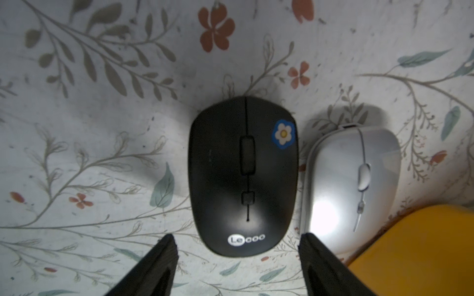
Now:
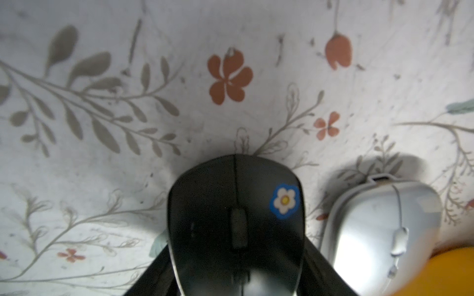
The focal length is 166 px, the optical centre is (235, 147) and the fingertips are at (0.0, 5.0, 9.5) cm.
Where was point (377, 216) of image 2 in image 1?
[344, 153]
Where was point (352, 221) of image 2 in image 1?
[322, 160]
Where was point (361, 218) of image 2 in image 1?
[330, 156]
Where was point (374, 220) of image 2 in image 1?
[342, 157]
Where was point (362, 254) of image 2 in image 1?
[333, 190]
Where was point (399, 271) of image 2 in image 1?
[367, 209]
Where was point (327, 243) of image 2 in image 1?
[305, 194]
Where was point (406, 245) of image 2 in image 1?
[370, 182]
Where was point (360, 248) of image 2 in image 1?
[331, 185]
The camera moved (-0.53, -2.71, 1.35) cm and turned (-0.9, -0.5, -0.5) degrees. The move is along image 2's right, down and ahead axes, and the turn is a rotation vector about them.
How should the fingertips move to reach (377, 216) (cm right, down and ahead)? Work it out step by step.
Same point in image 1: (344, 153)
Lens distortion: small
Corrected for the turn = (344, 153) rotated by (0.9, 0.5, 0.5) degrees = (346, 151)
Parallax in y = 151 − 216 = -65 px
Pixels from centre = 151 − 147 = 4 px
Depth = (focal length × move down − pixels from centre × move ahead) ÷ parallax = (166 × (-2.71) − 4 × 1.35) ÷ (-65) = (-449.86 − 5.4) ÷ (-65) = -455.26 ÷ (-65) = 7.0 cm
Right of the camera ≈ 6.0 cm
Down from the camera ≈ 2.7 cm
Offset = (right, down, depth) − fingertips = (6.0, 2.7, 7.0) − (0.0, 5.0, 9.5) = (6.0, -2.3, -2.5) cm
Would the fingertips close on that exact spot? no
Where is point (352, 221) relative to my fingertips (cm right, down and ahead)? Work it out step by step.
Same point in image 1: (322, 160)
Lens distortion: small
Corrected for the turn = (322, 160) rotated by (0.9, 0.5, 0.5) degrees = (324, 158)
Parallax in y = 158 − 221 = -63 px
Pixels from centre = 158 − 147 = 11 px
Depth = (focal length × move down − pixels from centre × move ahead) ÷ parallax = (166 × (-2.71) − 11 × 1.35) ÷ (-63) = (-449.86 − 14.85) ÷ (-63) = -464.71 ÷ (-63) = 7.4 cm
Right of the camera ≈ 5.2 cm
Down from the camera ≈ 3.1 cm
Offset = (right, down, depth) − fingertips = (5.2, 3.1, 7.4) − (0.0, 5.0, 9.5) = (5.2, -1.9, -2.1) cm
Would the fingertips close on that exact spot? no
